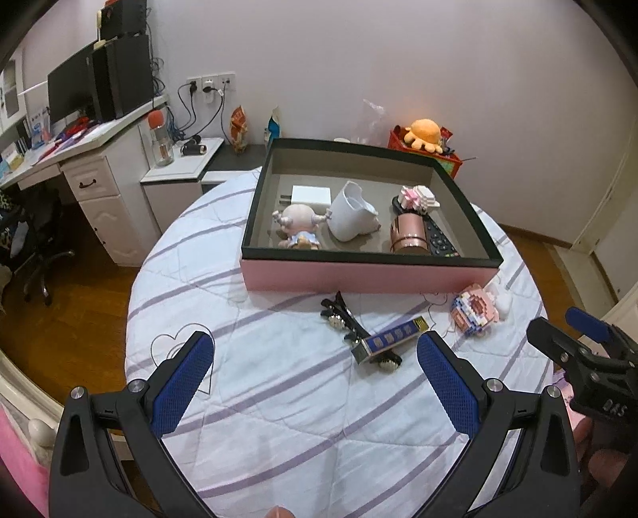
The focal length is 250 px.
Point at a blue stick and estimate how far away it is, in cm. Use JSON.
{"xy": [393, 339], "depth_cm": 18.8}
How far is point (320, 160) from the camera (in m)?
0.366
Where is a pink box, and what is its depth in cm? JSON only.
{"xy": [371, 275], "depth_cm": 22.3}
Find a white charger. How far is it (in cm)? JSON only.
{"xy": [311, 195], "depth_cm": 30.0}
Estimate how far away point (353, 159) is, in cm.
36.7
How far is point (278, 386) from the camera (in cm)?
17.8
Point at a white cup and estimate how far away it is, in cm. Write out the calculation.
Position in the image: (351, 217)
Endpoints: (336, 196), (362, 235)
Apparent span = sqrt((362 - 336)**2 + (235 - 196)**2) = 47 px
True span ~ 5.2 cm
Depth = focal length * true span / apparent span = 250 * 5.2 / 47 = 27.7 cm
